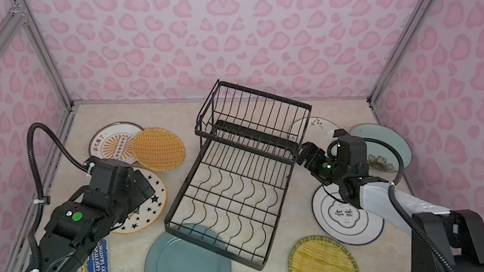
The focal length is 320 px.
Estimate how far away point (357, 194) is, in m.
0.677
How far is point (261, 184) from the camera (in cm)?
97.2
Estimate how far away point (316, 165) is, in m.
0.841
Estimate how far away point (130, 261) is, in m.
0.858
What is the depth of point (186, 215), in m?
0.946
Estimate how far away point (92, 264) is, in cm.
82.2
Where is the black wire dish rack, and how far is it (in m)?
(231, 204), 0.933 m
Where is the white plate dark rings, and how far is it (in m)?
(347, 223), 0.914 m
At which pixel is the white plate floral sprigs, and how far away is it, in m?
(318, 131), 0.889 m
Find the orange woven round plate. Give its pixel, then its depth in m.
(157, 149), 1.065 m
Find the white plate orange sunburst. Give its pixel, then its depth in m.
(115, 141), 1.105 m
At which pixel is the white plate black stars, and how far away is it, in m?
(152, 210), 0.935 m
